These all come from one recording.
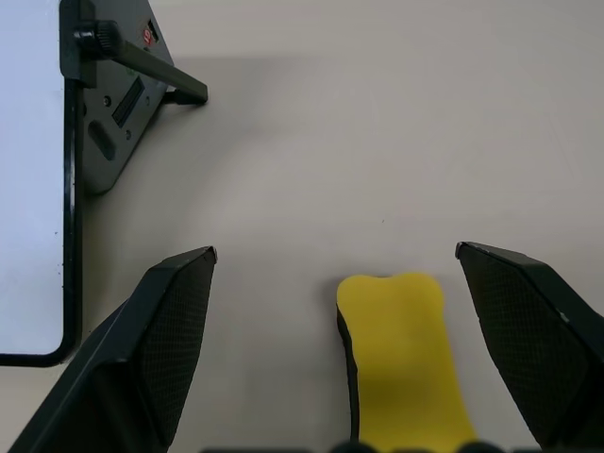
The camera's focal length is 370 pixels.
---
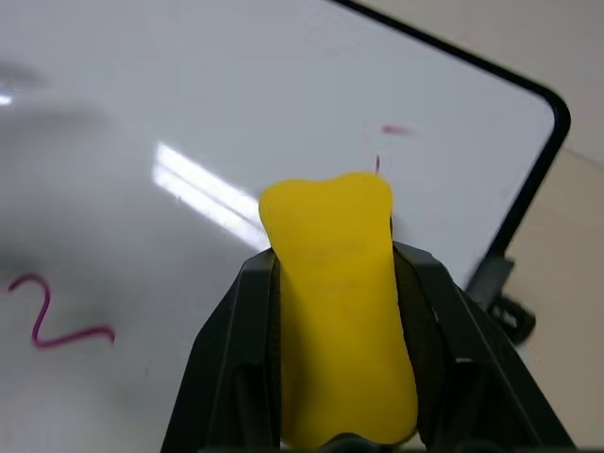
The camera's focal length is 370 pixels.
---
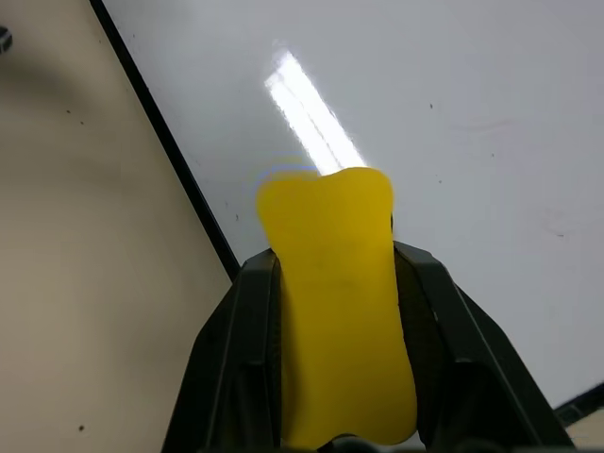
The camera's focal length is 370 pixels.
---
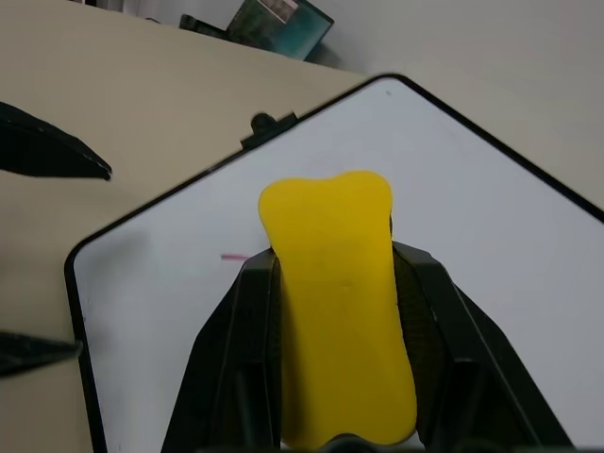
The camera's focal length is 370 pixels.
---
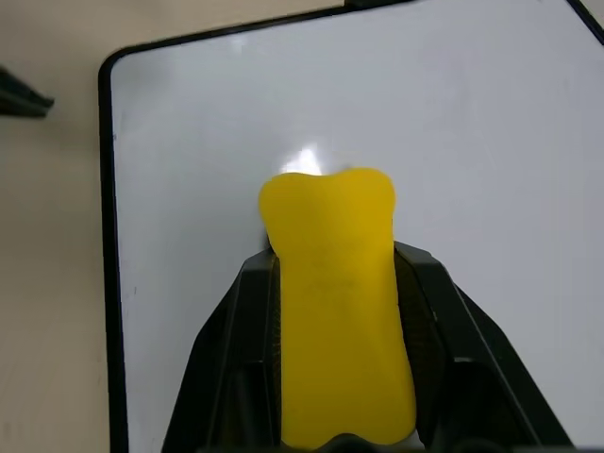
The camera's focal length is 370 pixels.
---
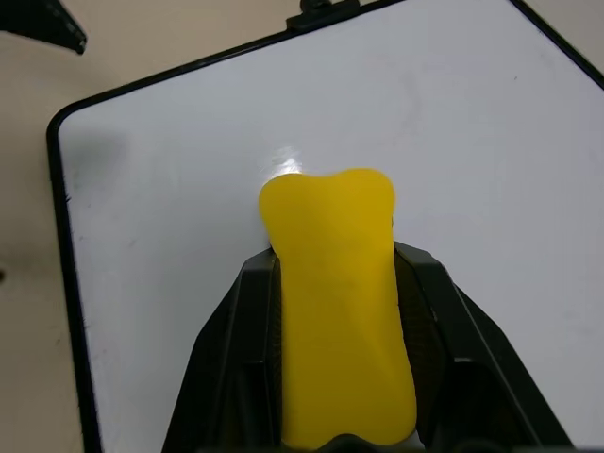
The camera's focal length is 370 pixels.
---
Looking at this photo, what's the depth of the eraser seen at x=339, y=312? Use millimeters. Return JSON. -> {"result_mm": 83}
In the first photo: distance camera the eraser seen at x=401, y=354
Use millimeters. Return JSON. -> {"result_mm": 117}
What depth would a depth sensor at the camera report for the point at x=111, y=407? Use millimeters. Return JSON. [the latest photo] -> {"result_mm": 91}
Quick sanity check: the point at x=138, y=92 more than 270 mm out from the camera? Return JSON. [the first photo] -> {"result": false}
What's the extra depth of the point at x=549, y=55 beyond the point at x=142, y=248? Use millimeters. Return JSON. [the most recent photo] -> {"result_mm": 27}
